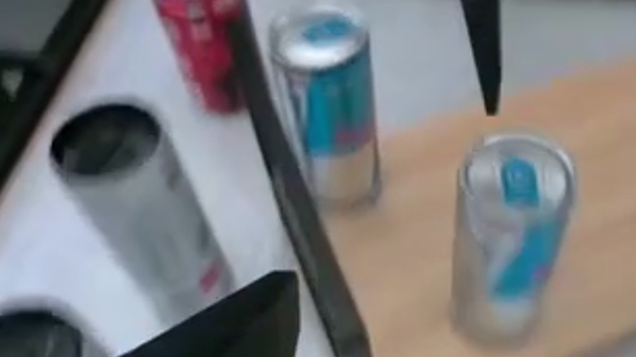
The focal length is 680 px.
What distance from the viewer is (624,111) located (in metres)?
0.468

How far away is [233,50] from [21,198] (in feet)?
0.874

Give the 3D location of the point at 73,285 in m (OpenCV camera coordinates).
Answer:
(-0.166, 0.075, 0.498)

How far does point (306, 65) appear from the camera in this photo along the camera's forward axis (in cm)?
34.3

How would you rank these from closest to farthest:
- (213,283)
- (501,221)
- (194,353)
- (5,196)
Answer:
(194,353)
(501,221)
(213,283)
(5,196)

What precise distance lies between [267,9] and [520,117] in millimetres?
298

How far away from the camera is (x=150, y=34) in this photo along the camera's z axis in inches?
25.92

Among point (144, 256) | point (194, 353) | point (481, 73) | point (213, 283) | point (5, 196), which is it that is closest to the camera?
point (194, 353)

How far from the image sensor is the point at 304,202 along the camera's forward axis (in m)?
0.294

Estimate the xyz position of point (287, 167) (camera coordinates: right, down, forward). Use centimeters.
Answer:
(-1.2, -0.5, 30.9)

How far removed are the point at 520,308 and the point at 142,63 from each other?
0.430 metres

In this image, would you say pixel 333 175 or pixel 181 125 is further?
pixel 181 125

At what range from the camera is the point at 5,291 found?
50.2 cm

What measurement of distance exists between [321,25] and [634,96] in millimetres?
266

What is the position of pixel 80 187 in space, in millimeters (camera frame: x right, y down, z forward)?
(-113, 5, 347)

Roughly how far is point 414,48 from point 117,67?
0.876 feet

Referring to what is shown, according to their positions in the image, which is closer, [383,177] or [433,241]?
[433,241]

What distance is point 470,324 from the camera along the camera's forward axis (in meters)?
0.366

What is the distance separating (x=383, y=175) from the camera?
0.457 m

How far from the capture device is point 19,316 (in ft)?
0.984

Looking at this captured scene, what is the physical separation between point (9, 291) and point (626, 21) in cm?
55.6

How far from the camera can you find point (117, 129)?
1.187ft

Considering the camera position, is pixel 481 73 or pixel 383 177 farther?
pixel 383 177
